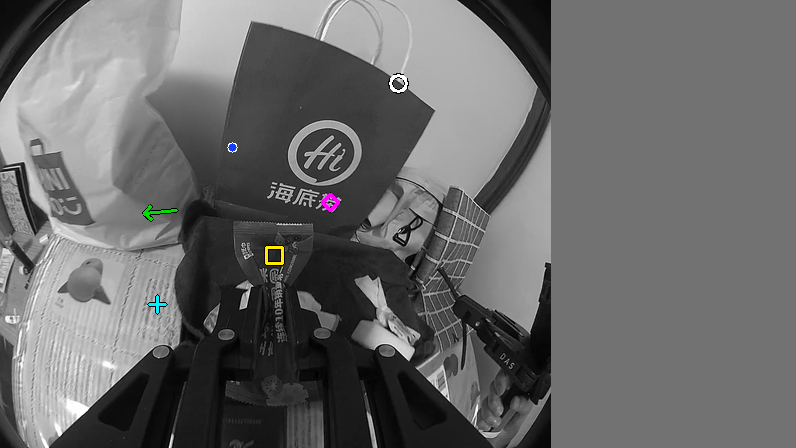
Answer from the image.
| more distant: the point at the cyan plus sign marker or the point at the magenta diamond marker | the point at the magenta diamond marker |
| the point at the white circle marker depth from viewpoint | 15 centimetres |
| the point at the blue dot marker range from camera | 21 centimetres |
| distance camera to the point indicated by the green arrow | 19 centimetres |
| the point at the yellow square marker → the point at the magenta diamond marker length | 17 centimetres |
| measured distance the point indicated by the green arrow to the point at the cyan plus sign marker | 10 centimetres |
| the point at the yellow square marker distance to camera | 13 centimetres |
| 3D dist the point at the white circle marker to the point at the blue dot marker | 20 centimetres |
